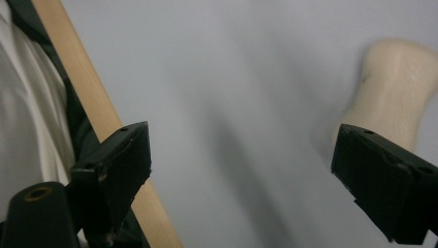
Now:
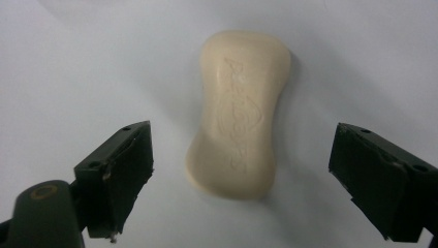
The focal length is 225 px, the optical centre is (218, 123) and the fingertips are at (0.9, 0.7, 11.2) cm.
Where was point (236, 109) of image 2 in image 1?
[403, 96]
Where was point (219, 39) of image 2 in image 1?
[397, 42]
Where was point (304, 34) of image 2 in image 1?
out of view
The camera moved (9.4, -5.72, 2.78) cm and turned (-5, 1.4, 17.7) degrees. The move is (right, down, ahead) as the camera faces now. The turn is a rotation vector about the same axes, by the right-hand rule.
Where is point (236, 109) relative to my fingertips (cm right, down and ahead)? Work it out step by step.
Match in image 1: (403, 96)
Lens distortion: small
With the camera's turn undone = (403, 96) rotated by (5, -1.4, -17.7) degrees = (379, 22)
Parallax in x = 379 - 236 = 143 px
Pixels from centre = 379 - 218 = 161 px
Depth = (focal length * move right - pixels from centre * move ahead) / parallax = (225 * 9.4 - 161 * 2.78) / 143 = (2115 - 447.58) / 143 = 1667.42 / 143 = 11.7 cm
Right of the camera = (x - centre x) * depth / focal length = (236 - 218) * 11.7 / 225 = 0.9 cm
Down from the camera = (y - centre y) * depth / focal length = (109 - 123) * 11.7 / 225 = -0.7 cm
Offset = (right, down, depth) - fingertips = (0.9, -0.7, 11.7) - (0.9, 0.7, 11.2) = (0.0, -1.4, 0.5) cm
Would the fingertips close on that exact spot? maybe
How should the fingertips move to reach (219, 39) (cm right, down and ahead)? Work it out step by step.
Match in image 1: (397, 42)
Lens distortion: small
With the camera's turn undone = (397, 42) rotated by (5, -1.4, -17.7) degrees = (359, -31)
Parallax in x = 359 - 219 = 140 px
Pixels from centre = 359 - 218 = 141 px
Depth = (focal length * move right - pixels from centre * move ahead) / parallax = (225 * 9.4 - 141 * 2.78) / 140 = (2115 - 391.98) / 140 = 1723.02 / 140 = 12.3 cm
Right of the camera = (x - centre x) * depth / focal length = (219 - 218) * 12.3 / 225 = 0.1 cm
Down from the camera = (y - centre y) * depth / focal length = (39 - 123) * 12.3 / 225 = -4.6 cm
Offset = (right, down, depth) - fingertips = (0.1, -4.6, 12.3) - (0.9, 0.7, 11.2) = (-0.8, -5.3, 1.1) cm
Would the fingertips close on that exact spot? no
